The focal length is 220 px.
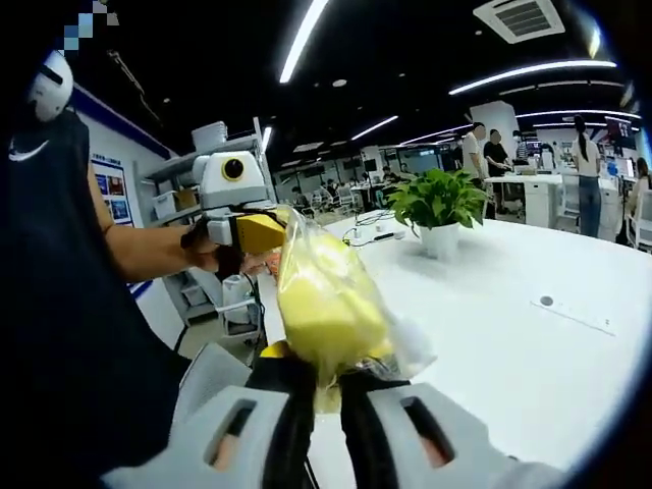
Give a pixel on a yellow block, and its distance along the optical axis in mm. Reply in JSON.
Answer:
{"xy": [326, 311], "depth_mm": 80}

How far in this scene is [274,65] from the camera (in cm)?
196.4

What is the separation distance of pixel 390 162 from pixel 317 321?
6137 mm

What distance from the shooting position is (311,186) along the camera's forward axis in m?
5.71

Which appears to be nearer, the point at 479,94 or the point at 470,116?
the point at 479,94

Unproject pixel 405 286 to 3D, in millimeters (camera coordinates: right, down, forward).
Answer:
(233, 137, 600)

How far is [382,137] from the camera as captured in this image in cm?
548.6

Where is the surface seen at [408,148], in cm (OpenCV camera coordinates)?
(225.7, -261.0, 535.0)

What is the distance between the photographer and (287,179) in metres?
5.59

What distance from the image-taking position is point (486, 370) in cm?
24.1

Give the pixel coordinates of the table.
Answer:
(530, 346)

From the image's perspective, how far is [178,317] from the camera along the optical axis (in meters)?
2.02

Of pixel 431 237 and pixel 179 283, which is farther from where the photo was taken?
pixel 179 283

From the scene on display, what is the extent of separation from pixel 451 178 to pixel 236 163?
62.9cm

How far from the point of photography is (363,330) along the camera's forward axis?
3.05 inches

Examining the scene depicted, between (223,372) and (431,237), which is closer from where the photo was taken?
(223,372)

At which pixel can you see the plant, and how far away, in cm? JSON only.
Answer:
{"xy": [438, 204], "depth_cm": 56.9}

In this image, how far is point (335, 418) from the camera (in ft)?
0.84

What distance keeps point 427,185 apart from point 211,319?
8.642ft

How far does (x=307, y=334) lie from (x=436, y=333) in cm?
41.8
